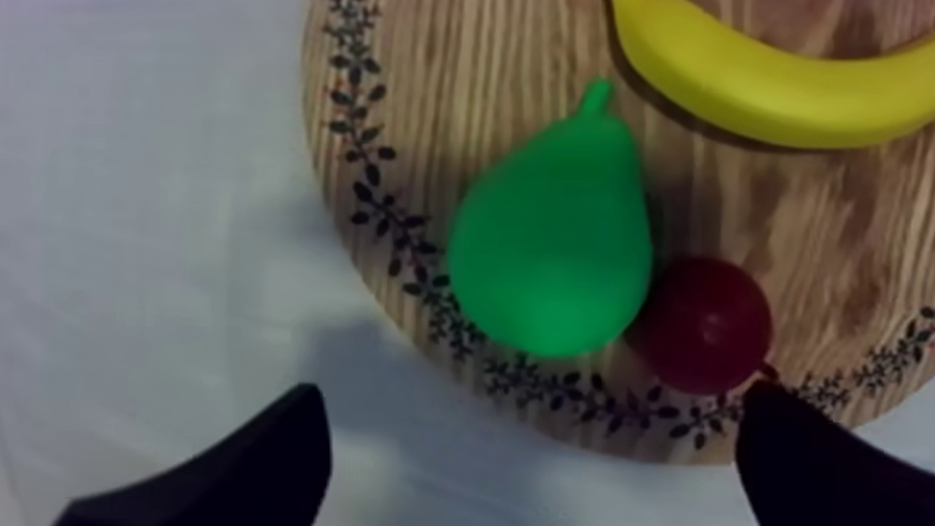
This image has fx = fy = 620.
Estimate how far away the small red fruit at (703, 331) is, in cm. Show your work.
Physical span ≈ 5.0 cm
Edges: (673, 387), (739, 267)
Span in the image = √((739 - 673)² + (387 - 267)²) = 137 px
Depth = focal length × physical span / span in the image = 620 × 5.0 / 137 = 22.6 cm
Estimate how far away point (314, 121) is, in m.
0.230
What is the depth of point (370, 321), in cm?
26.5
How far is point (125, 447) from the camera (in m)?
0.308
